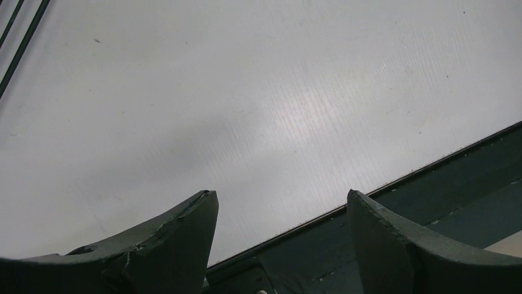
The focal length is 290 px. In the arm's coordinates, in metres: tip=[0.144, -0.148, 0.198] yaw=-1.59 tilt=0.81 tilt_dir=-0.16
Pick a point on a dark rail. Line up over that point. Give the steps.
Dark rail: pixel (477, 172)
Where the gripper would land: (261, 166)
Error right in the image ~ 0.275 m
Error up in the image ~ -0.012 m
Image right, in the arm's axes = (cos(yaw), sin(yaw)) = (cos(-1.59), sin(-1.59)) = (-0.019, -1.000)
Image up, in the arm's axes = (-sin(yaw), cos(yaw)) = (1.000, -0.019)
Move = error right * image right + error up * image up = 0.275 * (-0.019, -1.000) + (-0.012) * (1.000, -0.019) = (-0.017, -0.275) m
Target = tip + move = (0.144, -0.148) + (-0.017, -0.275) = (0.127, -0.423) m
Distance to move = sqrt((-0.017)**2 + (-0.275)**2) = 0.276 m
Already lined up (within 0.02 m)? 0.276 >= 0.02, so no
